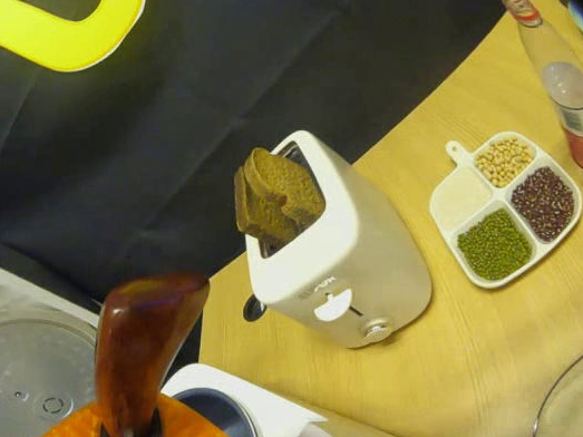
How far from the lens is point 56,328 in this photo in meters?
0.26

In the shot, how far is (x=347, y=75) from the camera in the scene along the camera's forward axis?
0.61m

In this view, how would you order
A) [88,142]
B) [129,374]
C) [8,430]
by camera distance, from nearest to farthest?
1. [129,374]
2. [8,430]
3. [88,142]

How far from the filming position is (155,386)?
8.8 centimetres

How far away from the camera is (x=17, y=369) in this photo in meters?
0.23

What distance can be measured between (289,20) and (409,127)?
0.905 feet

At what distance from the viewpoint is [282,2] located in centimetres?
52.2

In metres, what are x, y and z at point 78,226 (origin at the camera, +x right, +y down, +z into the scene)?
(-0.480, 0.018, 0.717)

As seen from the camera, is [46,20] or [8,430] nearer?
[8,430]

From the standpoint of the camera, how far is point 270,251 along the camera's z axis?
1.194 feet

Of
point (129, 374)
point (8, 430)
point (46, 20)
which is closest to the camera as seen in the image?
point (129, 374)

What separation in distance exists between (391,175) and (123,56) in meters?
0.50

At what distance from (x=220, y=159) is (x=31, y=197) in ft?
1.46

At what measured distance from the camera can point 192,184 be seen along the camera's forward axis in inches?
28.18

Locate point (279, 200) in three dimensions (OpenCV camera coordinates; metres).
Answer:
(-0.011, -0.019, 0.340)

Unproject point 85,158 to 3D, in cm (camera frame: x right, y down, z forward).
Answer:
(-40.7, -14.7, 63.7)

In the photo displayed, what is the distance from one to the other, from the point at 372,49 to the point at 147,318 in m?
0.66

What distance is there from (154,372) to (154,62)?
627 mm

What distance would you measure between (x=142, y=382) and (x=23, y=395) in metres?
0.28

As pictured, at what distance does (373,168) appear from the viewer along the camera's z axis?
0.58 m

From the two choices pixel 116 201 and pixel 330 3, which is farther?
pixel 116 201

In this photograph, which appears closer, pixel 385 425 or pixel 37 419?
pixel 37 419

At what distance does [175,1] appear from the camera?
0.50 metres
